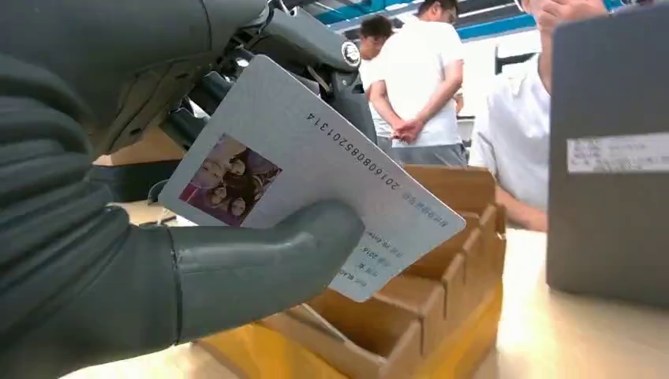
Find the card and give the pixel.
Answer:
[315, 170]

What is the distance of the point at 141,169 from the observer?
1025 mm
